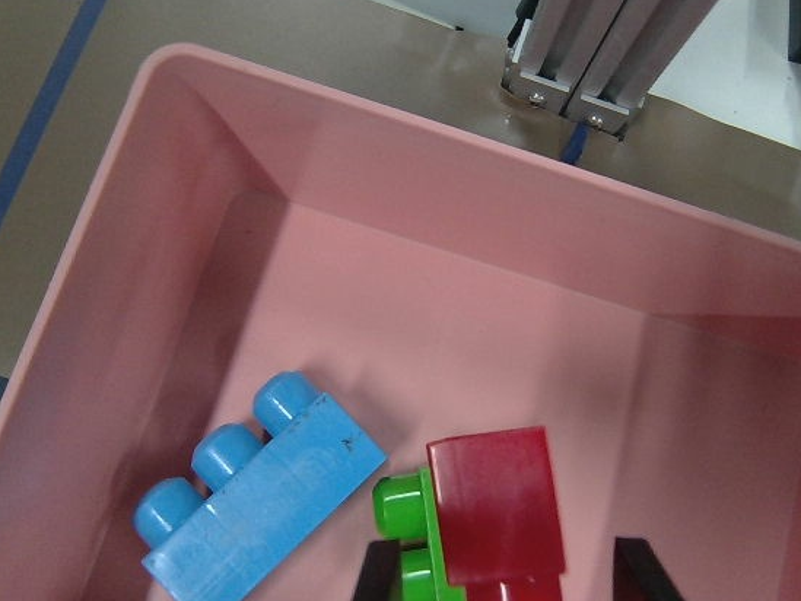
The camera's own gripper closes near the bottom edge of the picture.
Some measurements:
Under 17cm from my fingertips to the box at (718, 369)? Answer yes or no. no
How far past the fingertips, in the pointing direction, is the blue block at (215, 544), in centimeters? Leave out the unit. 10.0
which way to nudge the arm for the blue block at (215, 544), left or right left
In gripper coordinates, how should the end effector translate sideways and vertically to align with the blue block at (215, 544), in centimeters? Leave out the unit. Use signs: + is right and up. [-10.6, -3.6]
